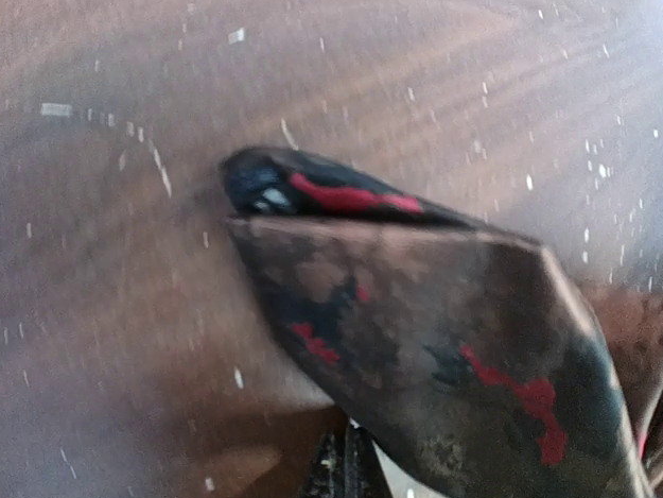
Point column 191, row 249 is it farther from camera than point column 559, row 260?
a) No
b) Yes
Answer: a
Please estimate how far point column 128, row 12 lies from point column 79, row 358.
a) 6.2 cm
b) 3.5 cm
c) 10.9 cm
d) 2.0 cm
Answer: c
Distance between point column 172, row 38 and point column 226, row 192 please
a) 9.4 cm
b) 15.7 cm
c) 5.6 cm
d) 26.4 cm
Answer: c
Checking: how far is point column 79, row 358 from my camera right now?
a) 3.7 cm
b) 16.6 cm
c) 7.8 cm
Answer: c
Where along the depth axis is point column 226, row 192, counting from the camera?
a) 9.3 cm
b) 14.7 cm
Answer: a
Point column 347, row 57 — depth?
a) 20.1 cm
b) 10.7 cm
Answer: b
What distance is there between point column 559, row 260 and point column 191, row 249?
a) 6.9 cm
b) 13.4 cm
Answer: b
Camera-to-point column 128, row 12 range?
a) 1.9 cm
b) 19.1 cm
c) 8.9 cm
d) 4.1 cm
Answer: c
